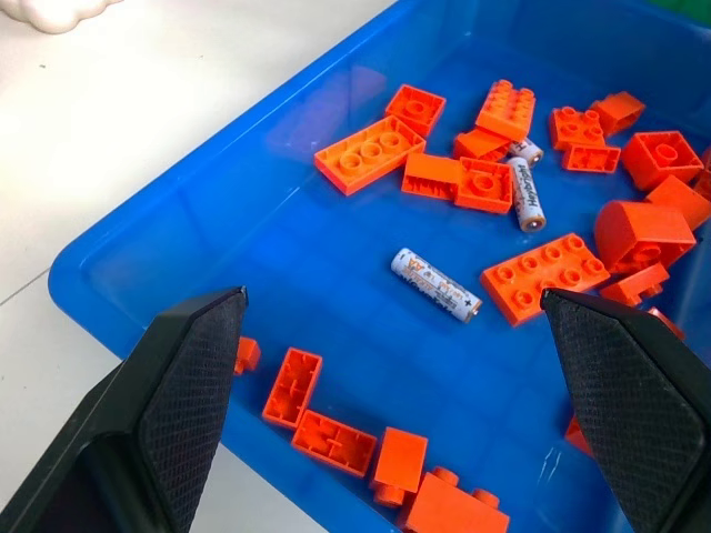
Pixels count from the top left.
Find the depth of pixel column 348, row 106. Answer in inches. about 10.0 inches
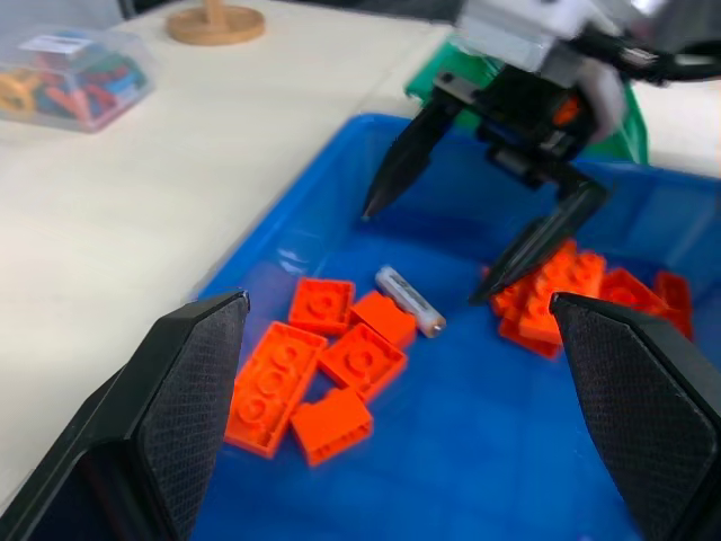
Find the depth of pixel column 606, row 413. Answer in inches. about 3.1 inches
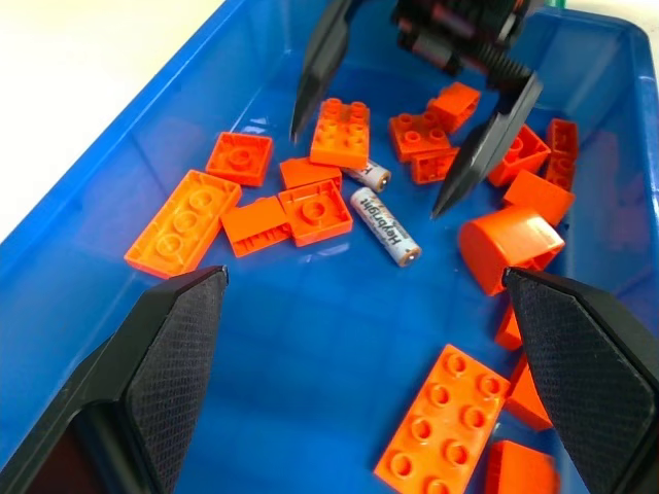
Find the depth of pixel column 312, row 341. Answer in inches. about 7.3 inches
